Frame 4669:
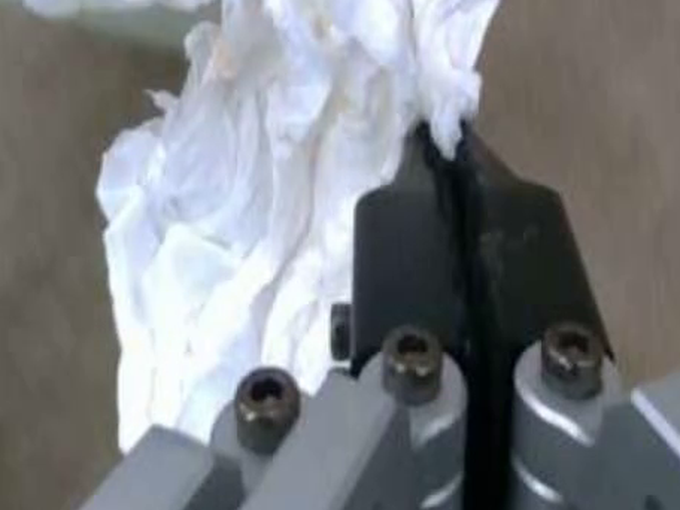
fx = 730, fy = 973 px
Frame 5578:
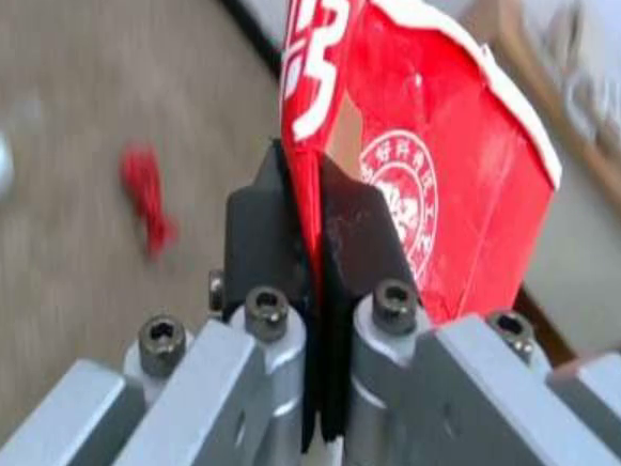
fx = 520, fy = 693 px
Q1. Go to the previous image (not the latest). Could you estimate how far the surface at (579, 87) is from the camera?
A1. ~41.2 centimeters

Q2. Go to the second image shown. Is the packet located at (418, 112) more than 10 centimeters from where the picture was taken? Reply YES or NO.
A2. YES

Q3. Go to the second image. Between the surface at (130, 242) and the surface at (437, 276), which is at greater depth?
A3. the surface at (130, 242)

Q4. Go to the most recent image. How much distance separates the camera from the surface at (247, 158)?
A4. ~98.3 centimeters

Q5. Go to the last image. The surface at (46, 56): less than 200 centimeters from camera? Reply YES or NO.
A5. YES

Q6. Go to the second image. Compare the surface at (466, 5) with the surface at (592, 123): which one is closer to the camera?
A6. the surface at (592, 123)

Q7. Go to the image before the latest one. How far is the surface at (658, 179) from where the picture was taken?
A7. ~39.3 centimeters

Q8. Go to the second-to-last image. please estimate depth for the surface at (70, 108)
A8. ~50.0 centimeters

